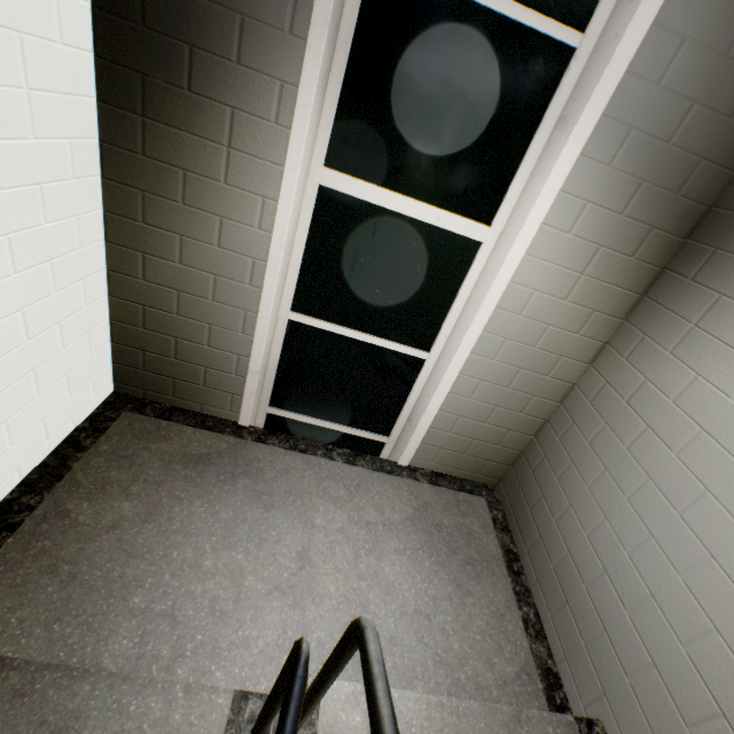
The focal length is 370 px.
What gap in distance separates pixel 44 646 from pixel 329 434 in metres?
1.93

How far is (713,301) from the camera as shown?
1.73 metres

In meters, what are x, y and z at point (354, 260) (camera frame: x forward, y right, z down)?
(2.26, -0.07, -0.65)

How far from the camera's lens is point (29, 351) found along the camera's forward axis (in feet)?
5.67

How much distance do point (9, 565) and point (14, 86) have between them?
1.93 m

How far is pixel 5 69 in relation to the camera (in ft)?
4.14

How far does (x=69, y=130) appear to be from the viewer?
1597 mm

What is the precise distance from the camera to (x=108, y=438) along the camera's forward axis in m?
2.28

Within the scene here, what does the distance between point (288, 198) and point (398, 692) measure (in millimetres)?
2318

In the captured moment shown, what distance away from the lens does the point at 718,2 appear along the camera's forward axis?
1481mm

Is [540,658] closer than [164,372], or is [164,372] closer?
[540,658]

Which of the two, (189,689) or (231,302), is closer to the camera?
(189,689)

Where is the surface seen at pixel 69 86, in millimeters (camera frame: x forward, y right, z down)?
(1534, -1244, -1172)

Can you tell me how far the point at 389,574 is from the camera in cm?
213

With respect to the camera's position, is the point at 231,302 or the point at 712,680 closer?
the point at 712,680

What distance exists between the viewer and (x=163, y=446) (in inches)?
92.6

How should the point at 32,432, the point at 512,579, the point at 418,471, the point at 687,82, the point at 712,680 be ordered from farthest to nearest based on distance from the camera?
the point at 418,471 → the point at 512,579 → the point at 32,432 → the point at 687,82 → the point at 712,680

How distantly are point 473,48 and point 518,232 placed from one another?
865 millimetres

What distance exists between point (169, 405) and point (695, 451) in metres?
3.06

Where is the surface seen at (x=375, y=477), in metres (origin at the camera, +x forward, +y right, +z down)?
(2.70, 0.06, 0.81)

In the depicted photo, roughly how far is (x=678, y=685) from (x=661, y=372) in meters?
1.34

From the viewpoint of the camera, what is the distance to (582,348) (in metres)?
2.33

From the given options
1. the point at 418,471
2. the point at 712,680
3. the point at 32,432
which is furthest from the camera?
the point at 418,471
